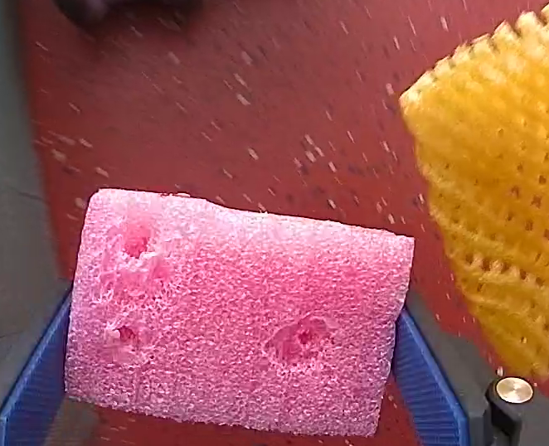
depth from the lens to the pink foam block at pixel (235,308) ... 9.9 centimetres
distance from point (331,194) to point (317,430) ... 14.9 centimetres
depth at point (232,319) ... 9.9 centimetres
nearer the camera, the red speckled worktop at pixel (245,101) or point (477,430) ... point (477,430)
